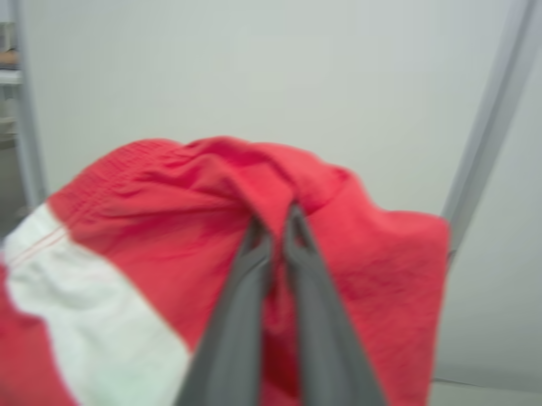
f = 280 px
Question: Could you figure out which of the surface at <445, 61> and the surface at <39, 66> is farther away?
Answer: The surface at <39, 66>

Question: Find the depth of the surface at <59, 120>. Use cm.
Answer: 64.0 cm

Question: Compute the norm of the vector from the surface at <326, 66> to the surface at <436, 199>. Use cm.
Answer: 36.9 cm

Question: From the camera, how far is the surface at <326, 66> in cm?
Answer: 52.5 cm

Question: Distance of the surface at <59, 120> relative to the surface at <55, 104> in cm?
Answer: 3.5 cm

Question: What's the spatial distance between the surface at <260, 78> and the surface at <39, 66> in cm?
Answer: 49.7 cm

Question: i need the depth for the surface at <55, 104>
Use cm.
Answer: 62.8 cm

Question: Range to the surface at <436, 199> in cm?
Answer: 59.0 cm

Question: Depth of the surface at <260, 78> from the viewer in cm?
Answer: 54.9 cm

